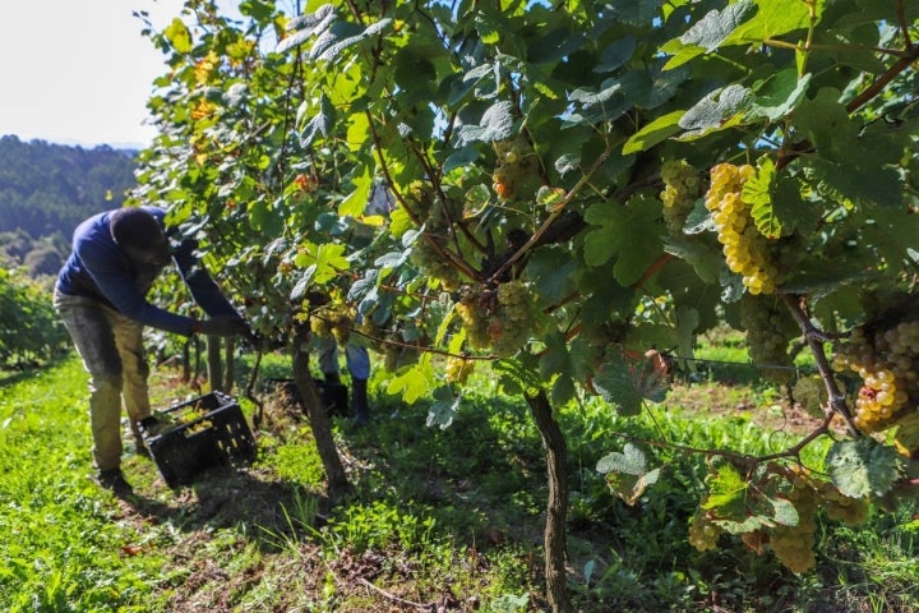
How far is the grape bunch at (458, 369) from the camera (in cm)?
152.7
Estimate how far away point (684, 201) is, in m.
0.848
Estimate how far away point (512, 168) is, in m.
1.085
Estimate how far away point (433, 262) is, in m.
1.263
